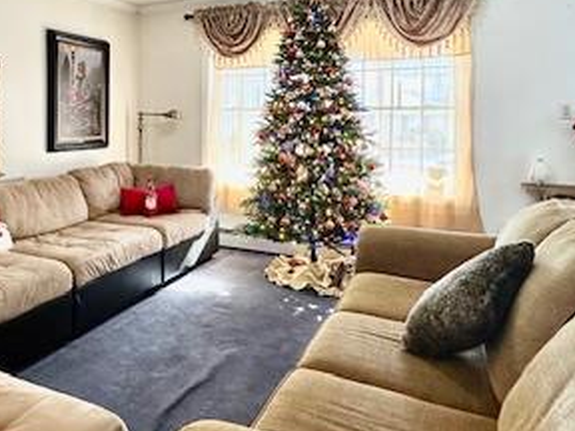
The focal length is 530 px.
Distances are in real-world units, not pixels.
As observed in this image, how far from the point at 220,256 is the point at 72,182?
1.55m

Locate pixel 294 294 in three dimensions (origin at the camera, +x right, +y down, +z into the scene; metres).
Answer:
(-0.01, 0.53, 4.05)

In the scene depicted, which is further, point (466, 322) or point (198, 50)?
point (198, 50)

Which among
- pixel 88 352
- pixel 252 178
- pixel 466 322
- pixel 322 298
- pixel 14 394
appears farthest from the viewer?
pixel 252 178

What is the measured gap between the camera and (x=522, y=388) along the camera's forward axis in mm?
1534

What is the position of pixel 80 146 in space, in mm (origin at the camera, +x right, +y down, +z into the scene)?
(-1859, -610, 4471)

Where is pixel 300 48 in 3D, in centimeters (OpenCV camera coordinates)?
(8, -135, 427)

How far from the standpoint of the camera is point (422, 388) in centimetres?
184

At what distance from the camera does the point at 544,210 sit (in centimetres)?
247

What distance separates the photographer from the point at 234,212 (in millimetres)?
5280

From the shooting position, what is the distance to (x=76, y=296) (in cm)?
291

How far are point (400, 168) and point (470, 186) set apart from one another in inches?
20.5

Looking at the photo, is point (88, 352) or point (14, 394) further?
point (88, 352)

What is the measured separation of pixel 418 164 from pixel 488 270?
2.92m

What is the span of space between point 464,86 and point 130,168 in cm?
286

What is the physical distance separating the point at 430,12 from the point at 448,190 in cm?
141

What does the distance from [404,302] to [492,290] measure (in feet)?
1.98

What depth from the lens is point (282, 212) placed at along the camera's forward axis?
14.4 ft

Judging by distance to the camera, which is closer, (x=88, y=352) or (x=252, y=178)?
(x=88, y=352)

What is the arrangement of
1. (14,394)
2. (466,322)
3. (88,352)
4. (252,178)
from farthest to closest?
(252,178) > (88,352) > (466,322) > (14,394)

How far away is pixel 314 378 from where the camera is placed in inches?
70.0

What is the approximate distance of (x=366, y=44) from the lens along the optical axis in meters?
4.64

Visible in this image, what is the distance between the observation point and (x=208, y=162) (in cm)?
520
